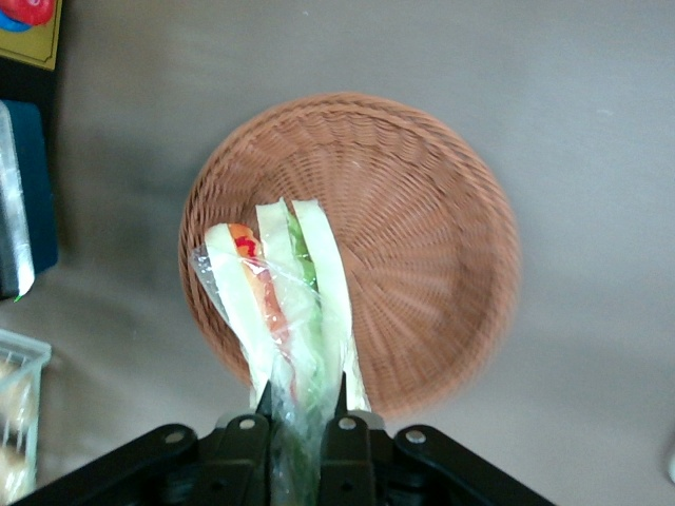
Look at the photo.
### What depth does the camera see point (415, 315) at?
about 39.3 cm

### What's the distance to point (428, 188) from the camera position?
about 36.3 cm

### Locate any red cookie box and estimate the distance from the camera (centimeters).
not in view

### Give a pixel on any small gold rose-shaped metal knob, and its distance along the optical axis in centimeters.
not in frame

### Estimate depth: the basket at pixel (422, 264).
about 37.9 cm

